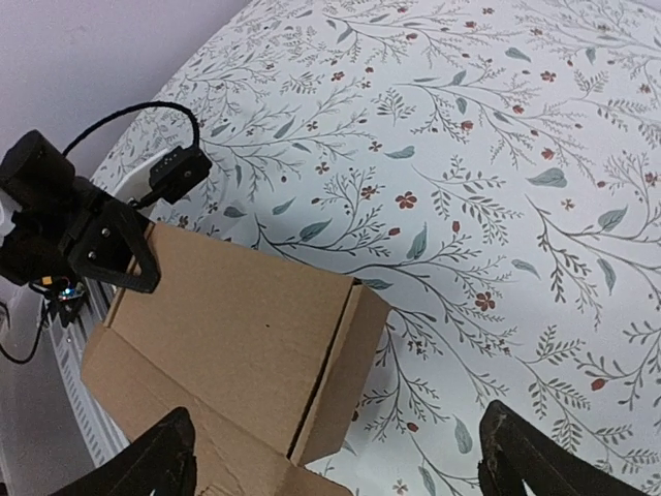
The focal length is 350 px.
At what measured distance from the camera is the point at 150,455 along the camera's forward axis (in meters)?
0.07

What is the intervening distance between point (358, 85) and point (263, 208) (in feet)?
0.57

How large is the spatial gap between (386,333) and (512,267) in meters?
0.10

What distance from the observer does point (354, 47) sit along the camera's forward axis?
0.40 metres

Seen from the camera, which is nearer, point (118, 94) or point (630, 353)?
point (630, 353)

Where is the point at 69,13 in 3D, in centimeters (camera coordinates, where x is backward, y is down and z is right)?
(-41.0, -41.4, -46.8)

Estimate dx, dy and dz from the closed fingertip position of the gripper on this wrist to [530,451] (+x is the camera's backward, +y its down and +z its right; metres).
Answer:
(0.030, -0.005, 0.044)

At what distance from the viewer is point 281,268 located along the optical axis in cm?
18.2

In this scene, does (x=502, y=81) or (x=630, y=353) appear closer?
(x=630, y=353)

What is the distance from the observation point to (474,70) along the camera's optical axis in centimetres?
31.2

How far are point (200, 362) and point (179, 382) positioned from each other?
0.02 metres

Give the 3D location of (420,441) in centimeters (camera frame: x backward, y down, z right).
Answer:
(-20.7, 13.2, 6.0)

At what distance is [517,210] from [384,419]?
0.599ft

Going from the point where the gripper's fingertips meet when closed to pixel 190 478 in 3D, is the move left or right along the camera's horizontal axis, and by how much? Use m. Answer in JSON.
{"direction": "left", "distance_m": 0.042}

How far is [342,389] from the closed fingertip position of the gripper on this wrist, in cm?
7.2

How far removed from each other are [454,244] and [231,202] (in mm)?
232

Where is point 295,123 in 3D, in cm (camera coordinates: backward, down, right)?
(-37.7, -13.7, -4.0)

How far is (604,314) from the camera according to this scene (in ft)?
0.62

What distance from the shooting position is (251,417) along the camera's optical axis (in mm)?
155

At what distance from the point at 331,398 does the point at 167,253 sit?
0.15 meters

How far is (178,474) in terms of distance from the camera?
0.253ft

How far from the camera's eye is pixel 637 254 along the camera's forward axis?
0.627 ft

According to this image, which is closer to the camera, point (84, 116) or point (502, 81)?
point (502, 81)

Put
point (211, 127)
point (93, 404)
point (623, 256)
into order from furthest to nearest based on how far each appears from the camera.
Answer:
point (211, 127) → point (93, 404) → point (623, 256)

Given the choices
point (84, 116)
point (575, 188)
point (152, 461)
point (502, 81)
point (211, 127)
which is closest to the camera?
point (152, 461)

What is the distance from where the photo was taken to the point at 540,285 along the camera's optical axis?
0.710 feet

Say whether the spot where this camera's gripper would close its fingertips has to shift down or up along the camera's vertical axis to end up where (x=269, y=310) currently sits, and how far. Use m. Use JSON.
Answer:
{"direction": "up", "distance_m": 0.020}
